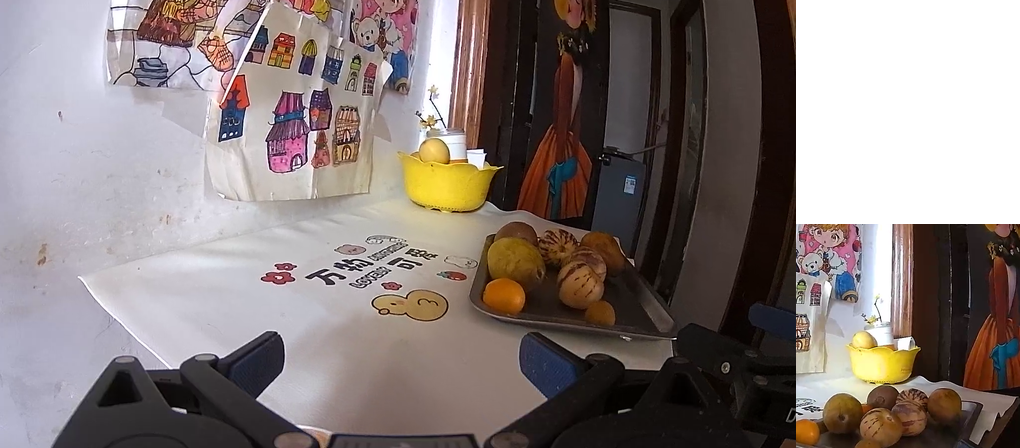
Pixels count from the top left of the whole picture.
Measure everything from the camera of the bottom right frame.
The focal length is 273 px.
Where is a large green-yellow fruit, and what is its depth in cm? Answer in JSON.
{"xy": [843, 413], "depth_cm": 32.9}
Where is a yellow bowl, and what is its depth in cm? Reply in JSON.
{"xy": [883, 363], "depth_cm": 69.2}
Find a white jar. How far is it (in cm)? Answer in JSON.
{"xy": [881, 333], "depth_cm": 72.0}
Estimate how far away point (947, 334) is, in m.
0.994
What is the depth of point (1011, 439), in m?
1.346
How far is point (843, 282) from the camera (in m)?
0.774
